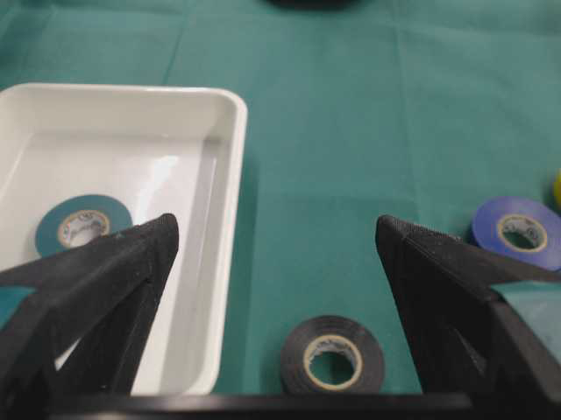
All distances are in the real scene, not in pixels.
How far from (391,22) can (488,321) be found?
0.614m

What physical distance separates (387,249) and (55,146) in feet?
1.413

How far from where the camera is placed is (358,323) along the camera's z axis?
378 mm

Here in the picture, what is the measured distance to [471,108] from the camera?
55.3 cm

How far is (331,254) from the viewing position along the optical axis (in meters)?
0.438

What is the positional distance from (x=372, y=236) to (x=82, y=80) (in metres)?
0.342

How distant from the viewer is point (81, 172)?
489 millimetres

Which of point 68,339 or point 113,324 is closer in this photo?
point 68,339

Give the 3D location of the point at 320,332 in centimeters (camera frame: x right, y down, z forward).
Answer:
(3.2, 8.5, 37.3)

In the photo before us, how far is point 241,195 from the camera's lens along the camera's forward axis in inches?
18.73

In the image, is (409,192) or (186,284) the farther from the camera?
(409,192)

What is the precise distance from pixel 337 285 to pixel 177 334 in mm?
122

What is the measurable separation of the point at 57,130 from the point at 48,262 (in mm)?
441

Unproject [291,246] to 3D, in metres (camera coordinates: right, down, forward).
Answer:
(0.015, 0.032, 0.442)

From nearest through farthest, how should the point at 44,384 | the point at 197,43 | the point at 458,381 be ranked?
the point at 44,384 → the point at 458,381 → the point at 197,43

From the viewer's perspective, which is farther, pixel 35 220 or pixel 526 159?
pixel 526 159

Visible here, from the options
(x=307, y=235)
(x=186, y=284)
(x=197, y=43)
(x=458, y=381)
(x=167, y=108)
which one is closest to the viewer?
(x=458, y=381)

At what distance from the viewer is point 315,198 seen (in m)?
0.475

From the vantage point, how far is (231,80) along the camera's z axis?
57.9 centimetres

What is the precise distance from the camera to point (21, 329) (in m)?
0.091

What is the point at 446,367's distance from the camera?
0.125 metres

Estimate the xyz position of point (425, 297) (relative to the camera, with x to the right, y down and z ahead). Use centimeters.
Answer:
(3.5, 2.1, 12.8)

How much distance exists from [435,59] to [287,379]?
406 millimetres
